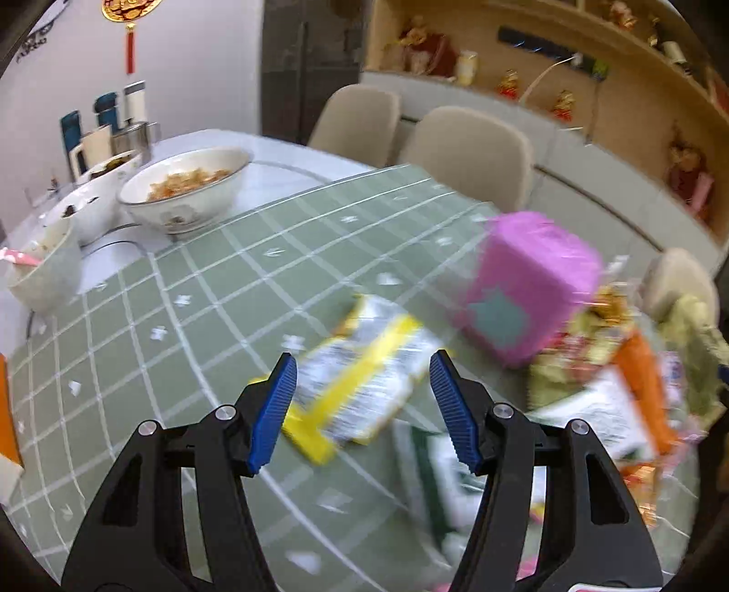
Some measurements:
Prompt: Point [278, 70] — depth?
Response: around 118.3 centimeters

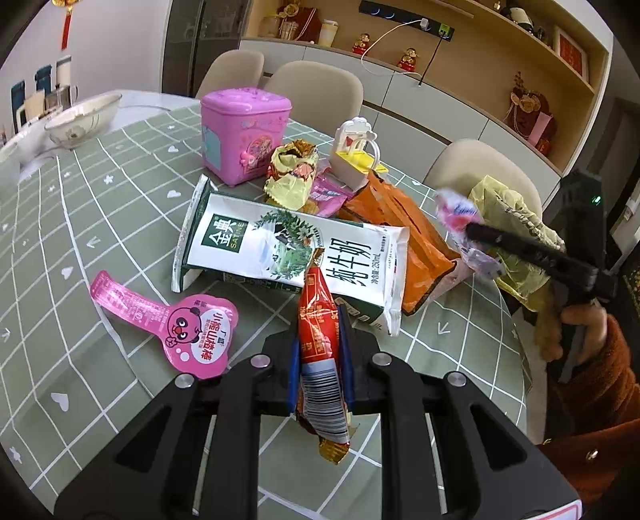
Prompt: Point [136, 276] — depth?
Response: around 14.6 centimeters

